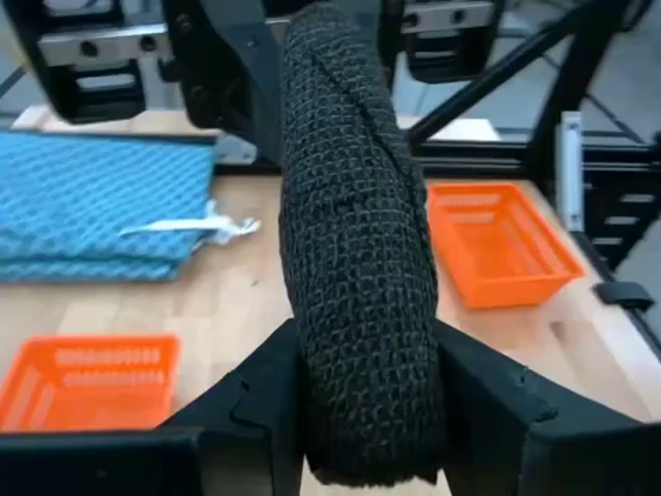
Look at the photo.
Checking: how far is the spot at pixel (87, 218) from my camera right now? Answer: 458 millimeters.
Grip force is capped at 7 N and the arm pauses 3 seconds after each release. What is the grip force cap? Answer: 7 N
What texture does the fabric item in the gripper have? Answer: Knitted
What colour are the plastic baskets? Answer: Bright orange
Distance of the black roll at pixel (351, 262) relative to the spot at pixel (422, 36)? Answer: 157 millimeters.
Camera-to-black roll at pixel (351, 262) range? Answer: 81 millimeters.
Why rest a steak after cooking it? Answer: Resting helps the meat keep its juices when it is cut.
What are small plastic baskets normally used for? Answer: Holding and sorting small items
